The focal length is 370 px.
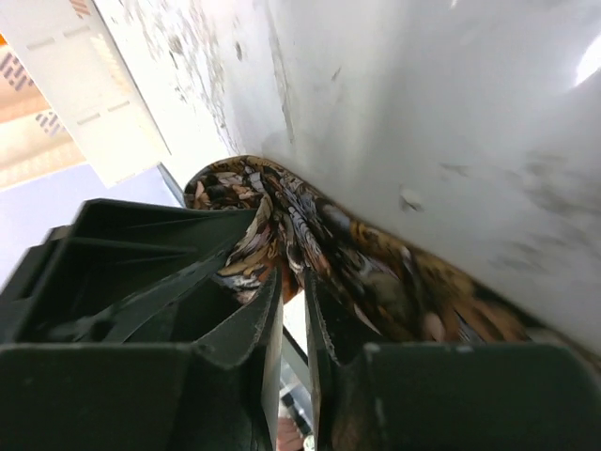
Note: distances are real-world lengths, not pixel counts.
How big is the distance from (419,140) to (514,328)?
0.05 meters

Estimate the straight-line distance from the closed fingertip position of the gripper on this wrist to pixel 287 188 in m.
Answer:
0.04

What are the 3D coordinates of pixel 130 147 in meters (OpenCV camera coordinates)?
(-0.206, -0.097, 0.446)

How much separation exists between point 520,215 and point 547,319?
0.02m

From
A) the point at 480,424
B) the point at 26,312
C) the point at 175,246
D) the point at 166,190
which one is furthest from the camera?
the point at 166,190

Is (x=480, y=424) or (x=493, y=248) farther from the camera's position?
(x=493, y=248)

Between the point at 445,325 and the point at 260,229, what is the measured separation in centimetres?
9.8

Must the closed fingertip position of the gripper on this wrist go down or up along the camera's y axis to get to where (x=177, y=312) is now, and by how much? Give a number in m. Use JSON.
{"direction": "down", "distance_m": 0.019}

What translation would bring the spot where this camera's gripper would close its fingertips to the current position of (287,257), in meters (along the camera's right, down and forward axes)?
(-0.003, -0.005, 0.030)

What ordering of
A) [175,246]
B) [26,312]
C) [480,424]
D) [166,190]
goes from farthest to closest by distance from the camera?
1. [166,190]
2. [175,246]
3. [26,312]
4. [480,424]

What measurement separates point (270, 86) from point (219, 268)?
81mm

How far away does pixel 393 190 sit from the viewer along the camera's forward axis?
9.5cm

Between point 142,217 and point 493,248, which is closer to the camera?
point 493,248

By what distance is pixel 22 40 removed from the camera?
1.149ft

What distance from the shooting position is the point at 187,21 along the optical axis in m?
0.16

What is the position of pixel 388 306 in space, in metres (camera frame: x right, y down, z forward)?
(0.029, 0.026, 0.118)

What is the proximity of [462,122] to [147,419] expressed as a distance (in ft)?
0.21

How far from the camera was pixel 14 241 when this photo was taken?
27.85 inches

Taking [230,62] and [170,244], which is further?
[170,244]

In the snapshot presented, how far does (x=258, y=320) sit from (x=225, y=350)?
2.3 cm

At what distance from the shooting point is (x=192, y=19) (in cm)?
15.4

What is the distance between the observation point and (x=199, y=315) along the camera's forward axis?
0.591 ft

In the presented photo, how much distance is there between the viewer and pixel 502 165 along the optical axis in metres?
0.06

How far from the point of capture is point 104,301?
0.14m

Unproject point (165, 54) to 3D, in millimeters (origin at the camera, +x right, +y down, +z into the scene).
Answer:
(-81, -106, 223)

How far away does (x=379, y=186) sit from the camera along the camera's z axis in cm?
10.0

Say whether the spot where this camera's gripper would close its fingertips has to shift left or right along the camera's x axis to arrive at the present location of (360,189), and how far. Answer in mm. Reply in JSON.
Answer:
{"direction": "right", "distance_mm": 20}
